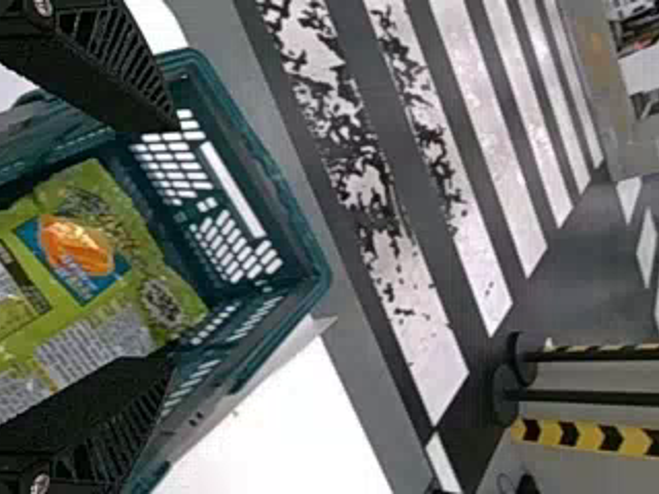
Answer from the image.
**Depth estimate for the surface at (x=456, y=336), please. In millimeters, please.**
around 2213 mm

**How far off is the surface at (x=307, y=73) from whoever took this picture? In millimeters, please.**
around 1763 mm

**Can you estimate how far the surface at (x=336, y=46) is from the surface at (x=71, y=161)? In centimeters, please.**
around 177.2 cm

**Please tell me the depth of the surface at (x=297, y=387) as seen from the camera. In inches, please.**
around 20.2 in

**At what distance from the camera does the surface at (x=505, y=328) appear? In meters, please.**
around 2.625 m

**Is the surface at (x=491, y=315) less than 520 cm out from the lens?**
yes

